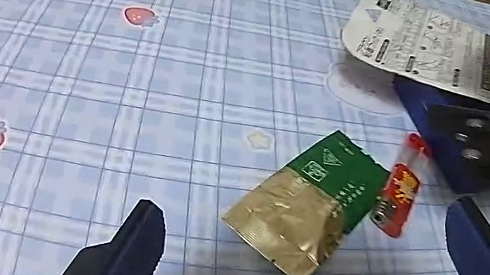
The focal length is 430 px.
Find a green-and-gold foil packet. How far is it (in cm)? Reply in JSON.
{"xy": [305, 209], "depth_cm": 22.7}
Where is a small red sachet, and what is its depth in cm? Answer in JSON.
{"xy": [397, 181], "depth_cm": 26.3}
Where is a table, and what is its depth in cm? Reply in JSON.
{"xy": [40, 56], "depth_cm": 26.1}
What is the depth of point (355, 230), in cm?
24.3
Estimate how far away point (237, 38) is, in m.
0.341
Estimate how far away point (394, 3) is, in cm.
34.5
